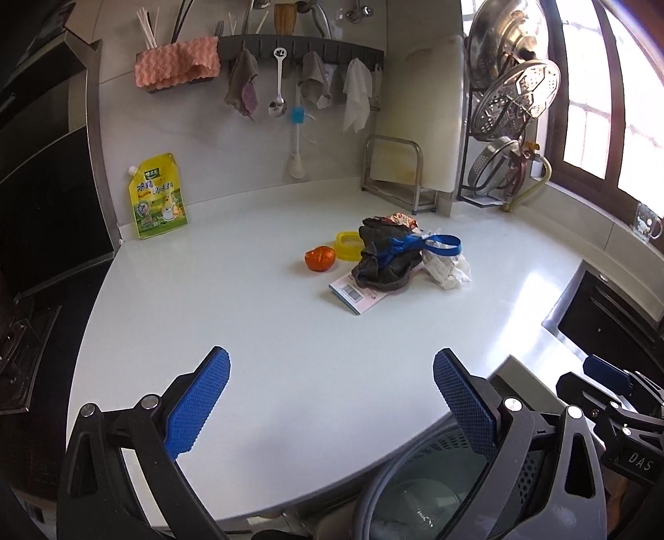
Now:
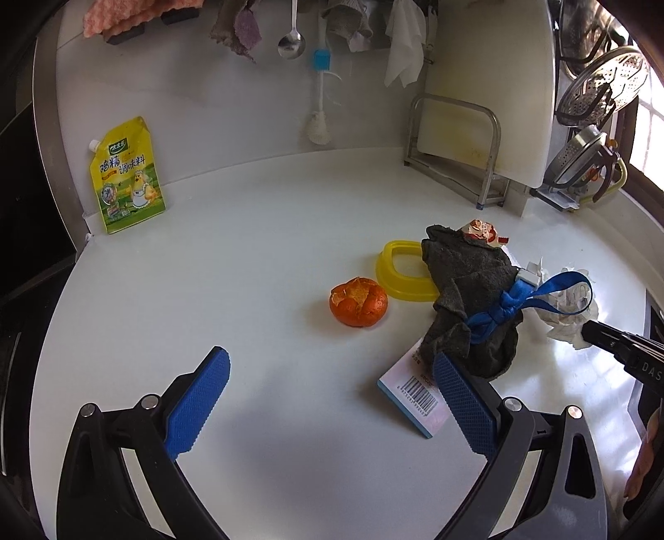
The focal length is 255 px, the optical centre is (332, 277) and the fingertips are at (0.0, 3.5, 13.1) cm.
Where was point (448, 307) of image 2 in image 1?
[367, 252]
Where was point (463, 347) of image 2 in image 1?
[374, 268]
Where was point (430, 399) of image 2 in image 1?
[358, 295]
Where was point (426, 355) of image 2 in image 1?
[354, 273]
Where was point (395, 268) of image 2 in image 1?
[343, 243]
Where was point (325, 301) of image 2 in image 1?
[302, 262]
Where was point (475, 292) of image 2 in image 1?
[383, 245]
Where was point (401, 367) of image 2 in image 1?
[341, 280]
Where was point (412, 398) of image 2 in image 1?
[347, 294]
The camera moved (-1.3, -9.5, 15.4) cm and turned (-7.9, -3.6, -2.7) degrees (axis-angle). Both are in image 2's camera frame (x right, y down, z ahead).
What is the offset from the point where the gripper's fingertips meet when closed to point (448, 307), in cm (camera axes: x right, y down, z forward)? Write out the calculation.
Match in image 1: (367, 252)
Lens distortion: small
Without the rotation = (367, 252) rotated by (7.9, 3.6, 2.7) degrees = (387, 217)
Shift in y = 217 - 307 = -90 px
Pixels from centre = 217 - 277 = -60 px
Depth = (focal length · move down - pixels from centre · move ahead) / shift = (255 · (-9.5) - (-60) · 15.4) / (-90) = (-2422.5 - (-924)) / (-90) = -1498.5 / (-90) = 16.6 cm
Right of the camera ≈ 8.3 cm
Down from the camera ≈ 2.1 cm
From the fingertips = (right, down, depth) - fingertips = (8.3, 2.1, 16.6) - (0.0, 3.5, 13.1) = (8.3, -1.4, 3.5) cm
Between the fingers? no
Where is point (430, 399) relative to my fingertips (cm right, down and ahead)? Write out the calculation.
Match in image 1: (358, 295)
Lens distortion: too large to triangulate
Estimated depth ≈ 14.1 cm
Right of the camera ≈ 6.3 cm
Down from the camera ≈ 7.8 cm
From the fingertips = (right, down, depth) - fingertips = (6.3, 7.8, 14.1) - (0.0, 3.5, 13.1) = (6.3, 4.3, 1.0) cm
Between the fingers? no
